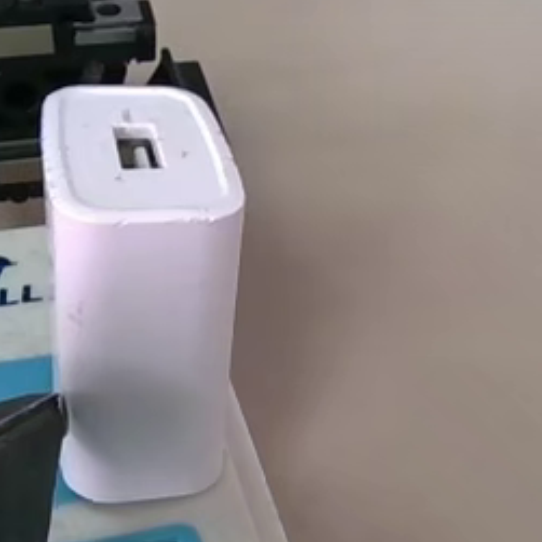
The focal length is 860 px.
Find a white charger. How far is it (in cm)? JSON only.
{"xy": [143, 184], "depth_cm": 11.3}
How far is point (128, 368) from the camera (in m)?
0.12
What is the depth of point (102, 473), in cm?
12.7
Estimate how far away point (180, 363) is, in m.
0.12
